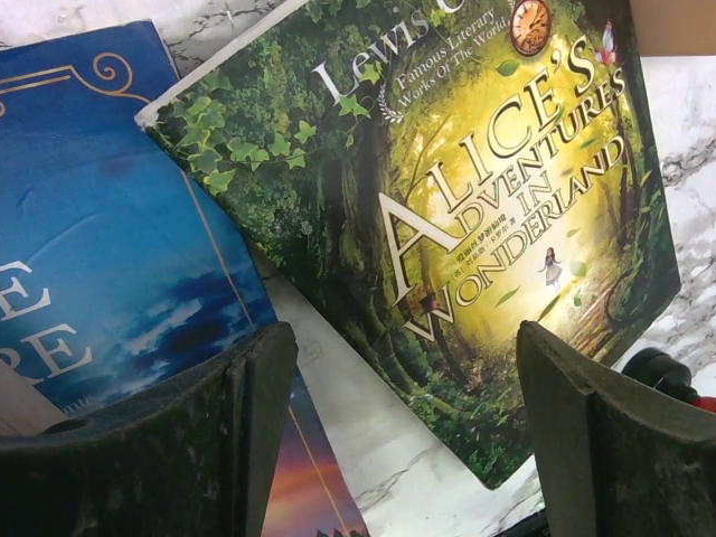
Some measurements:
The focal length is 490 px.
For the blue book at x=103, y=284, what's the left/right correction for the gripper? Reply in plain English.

Roughly 7.7 cm to the left for the blue book at x=103, y=284.

